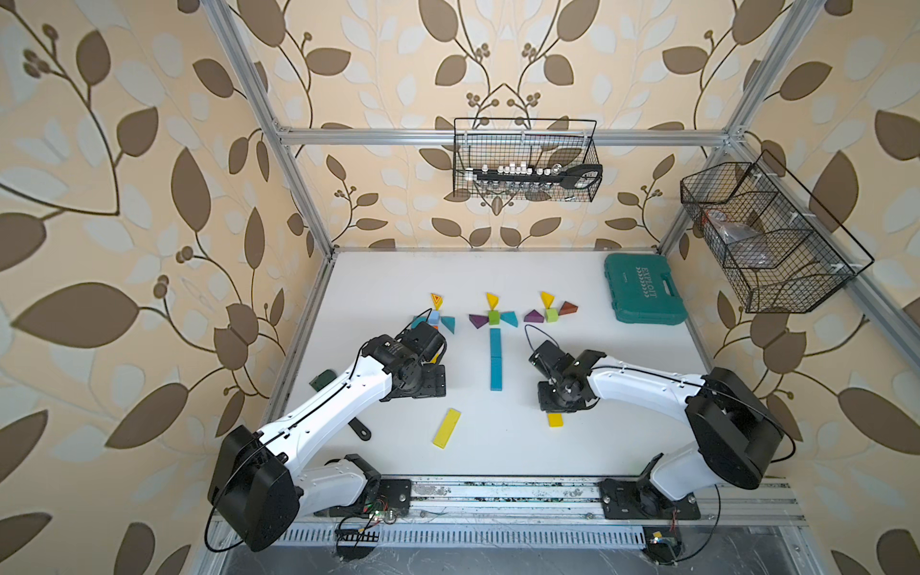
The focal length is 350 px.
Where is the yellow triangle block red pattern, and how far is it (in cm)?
(437, 300), 106.4 cm
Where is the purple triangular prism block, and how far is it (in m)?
(478, 320), 1.034 m
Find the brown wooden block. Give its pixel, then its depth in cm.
(568, 307), 104.4 cm
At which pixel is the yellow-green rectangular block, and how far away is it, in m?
(448, 425), 0.858 m
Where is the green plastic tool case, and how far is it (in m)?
(642, 289), 1.057 m
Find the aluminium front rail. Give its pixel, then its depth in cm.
(580, 499), 76.2 cm
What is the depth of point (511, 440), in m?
0.841
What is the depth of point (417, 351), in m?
0.626
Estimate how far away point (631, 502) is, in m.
0.744
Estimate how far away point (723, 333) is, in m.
0.977
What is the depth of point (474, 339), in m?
1.029
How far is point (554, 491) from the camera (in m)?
0.768
